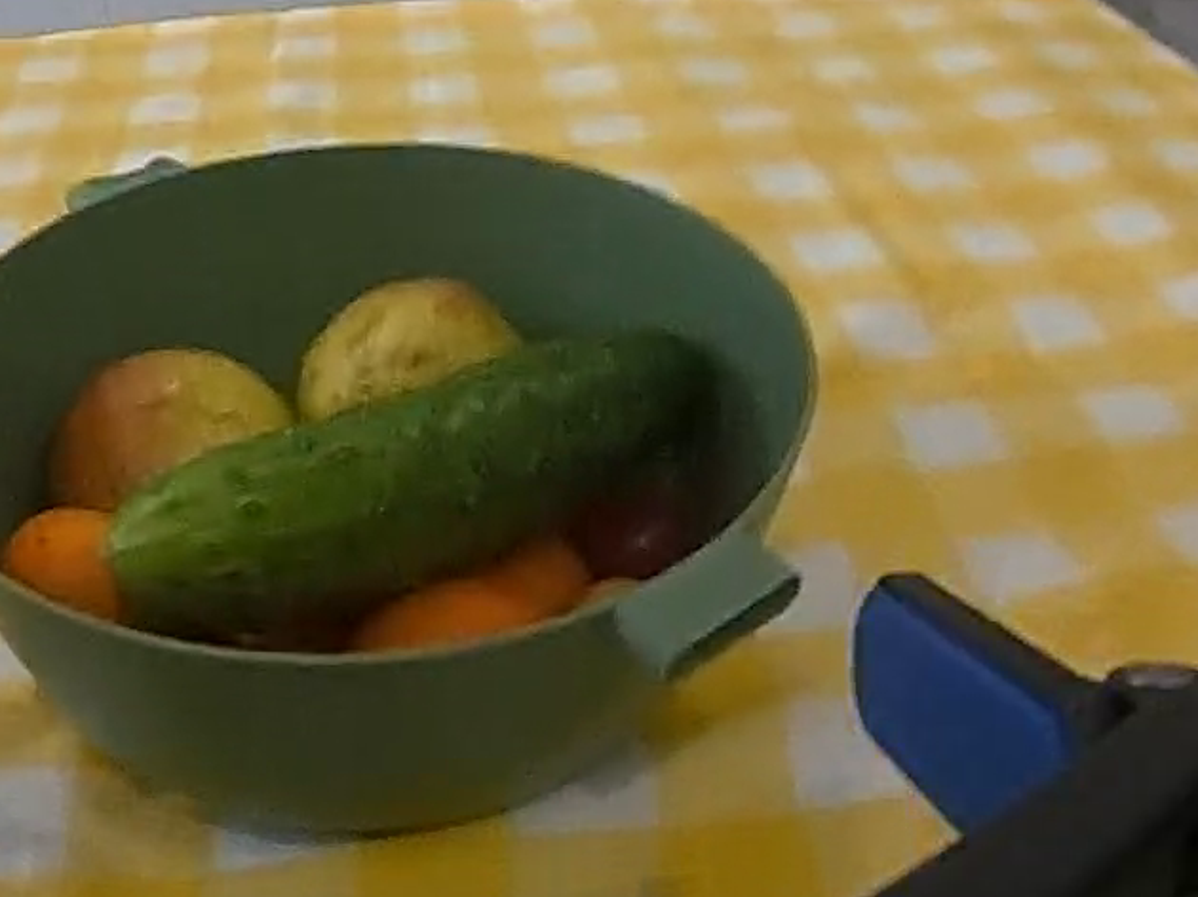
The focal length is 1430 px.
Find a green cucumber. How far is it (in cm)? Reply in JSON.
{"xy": [402, 481], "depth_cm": 26.0}
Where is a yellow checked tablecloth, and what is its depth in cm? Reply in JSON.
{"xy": [1086, 297], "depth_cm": 44.3}
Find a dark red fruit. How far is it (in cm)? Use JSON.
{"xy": [639, 529], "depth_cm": 31.5}
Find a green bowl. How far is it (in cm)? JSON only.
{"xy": [231, 734], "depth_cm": 23.4}
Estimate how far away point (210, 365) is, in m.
0.337
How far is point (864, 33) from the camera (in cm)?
66.3
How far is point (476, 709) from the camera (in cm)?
23.0
